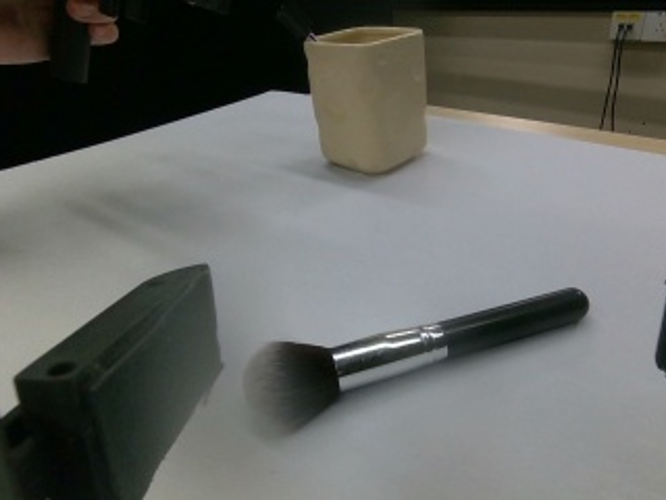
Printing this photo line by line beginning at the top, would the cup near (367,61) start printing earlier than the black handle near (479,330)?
yes
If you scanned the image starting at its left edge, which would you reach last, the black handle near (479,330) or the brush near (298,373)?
the black handle
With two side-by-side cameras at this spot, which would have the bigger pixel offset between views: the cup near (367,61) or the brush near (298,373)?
the brush
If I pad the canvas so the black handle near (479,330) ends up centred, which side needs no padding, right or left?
left
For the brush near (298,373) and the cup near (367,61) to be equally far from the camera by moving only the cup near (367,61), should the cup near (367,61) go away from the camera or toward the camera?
toward the camera
